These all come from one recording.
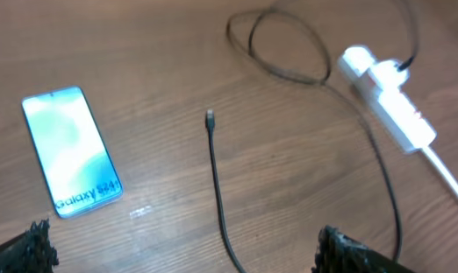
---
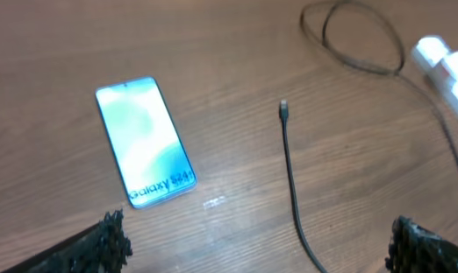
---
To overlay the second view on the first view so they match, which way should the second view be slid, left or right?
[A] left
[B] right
A
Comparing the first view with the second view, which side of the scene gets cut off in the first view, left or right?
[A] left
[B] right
A
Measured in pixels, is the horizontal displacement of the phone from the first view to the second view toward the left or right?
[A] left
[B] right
B
